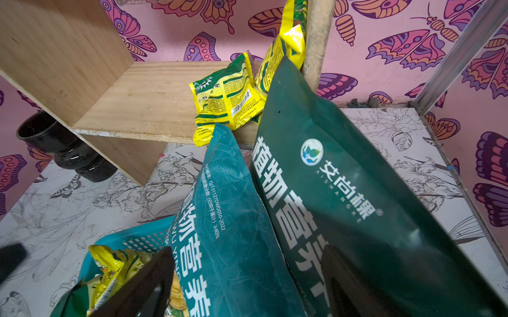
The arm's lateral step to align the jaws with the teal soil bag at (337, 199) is 6 centimeters to the right.
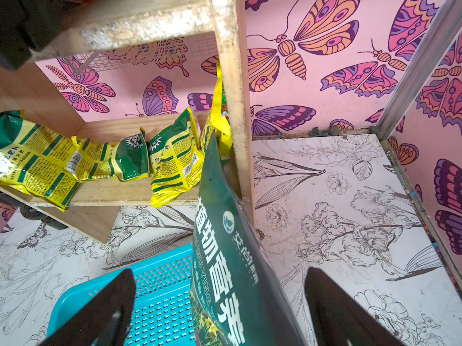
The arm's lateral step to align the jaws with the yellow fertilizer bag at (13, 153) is 30 centimeters to the left.
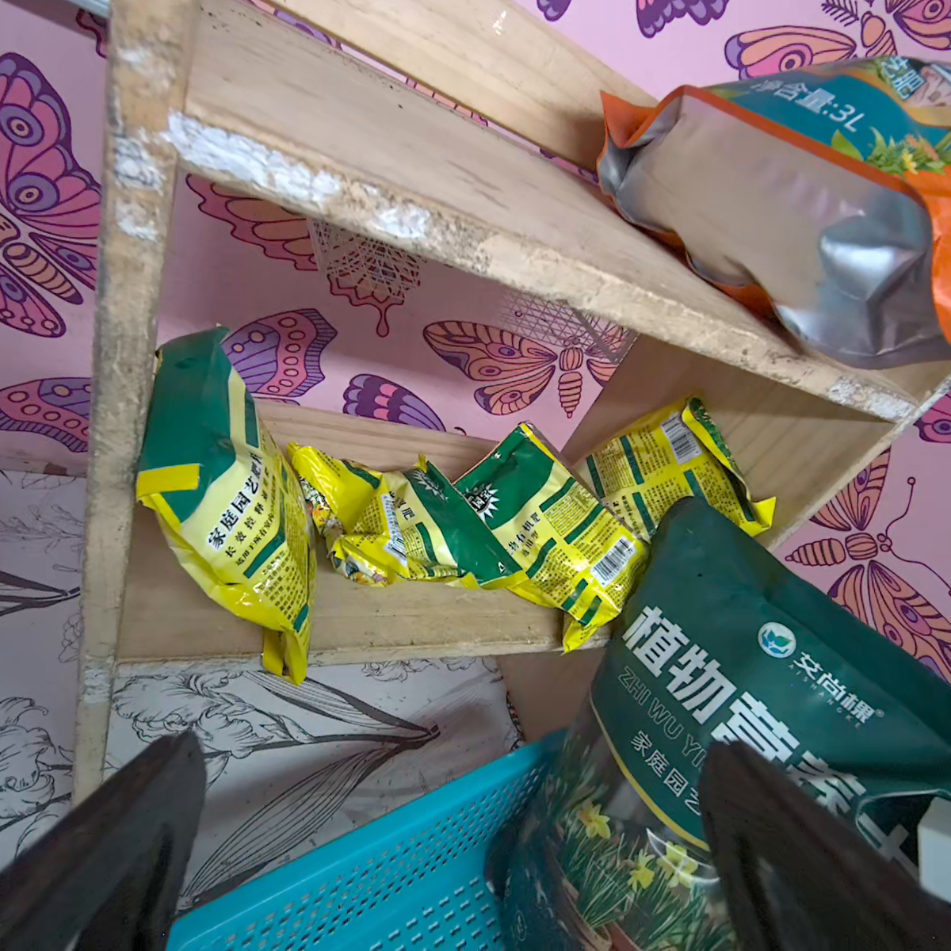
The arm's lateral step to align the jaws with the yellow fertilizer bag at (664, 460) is 16 centimeters to the right.
